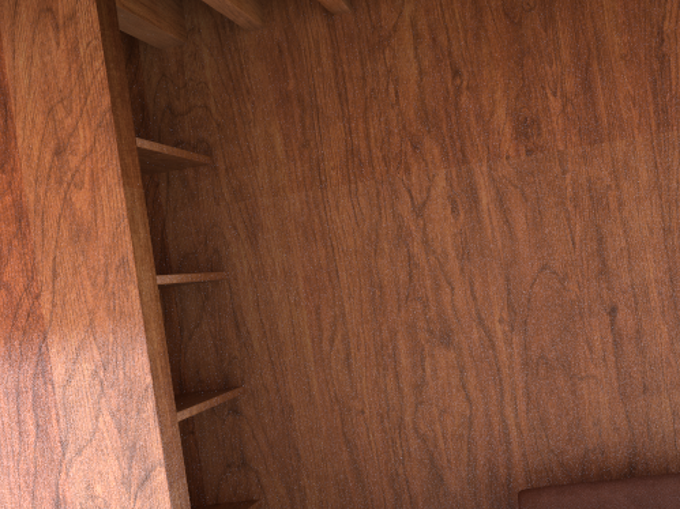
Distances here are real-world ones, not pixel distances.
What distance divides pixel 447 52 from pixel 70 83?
48.9 inches

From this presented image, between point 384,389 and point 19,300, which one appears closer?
point 19,300

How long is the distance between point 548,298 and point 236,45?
129 cm

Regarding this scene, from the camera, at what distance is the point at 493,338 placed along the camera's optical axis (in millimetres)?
3788

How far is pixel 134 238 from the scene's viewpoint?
10.3ft

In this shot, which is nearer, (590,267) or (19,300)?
(19,300)

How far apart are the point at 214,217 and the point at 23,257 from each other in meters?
0.89

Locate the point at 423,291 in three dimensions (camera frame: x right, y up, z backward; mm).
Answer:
(262, -120, -3831)

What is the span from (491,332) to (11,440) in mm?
1500

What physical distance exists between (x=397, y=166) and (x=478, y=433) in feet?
2.89

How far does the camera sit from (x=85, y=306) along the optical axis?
315 cm

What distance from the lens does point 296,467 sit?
12.8ft

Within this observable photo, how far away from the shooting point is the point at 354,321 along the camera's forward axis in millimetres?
3873

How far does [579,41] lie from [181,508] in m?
1.84

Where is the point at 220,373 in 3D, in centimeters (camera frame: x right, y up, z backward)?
(-40, -39, -396)

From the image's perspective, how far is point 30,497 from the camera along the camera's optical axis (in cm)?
318

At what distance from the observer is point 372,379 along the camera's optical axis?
152 inches

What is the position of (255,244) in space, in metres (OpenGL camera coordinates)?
(-0.28, 0.03, -3.93)

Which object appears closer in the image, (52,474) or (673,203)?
(52,474)

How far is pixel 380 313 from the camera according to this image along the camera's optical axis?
3856mm

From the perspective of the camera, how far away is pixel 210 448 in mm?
3964
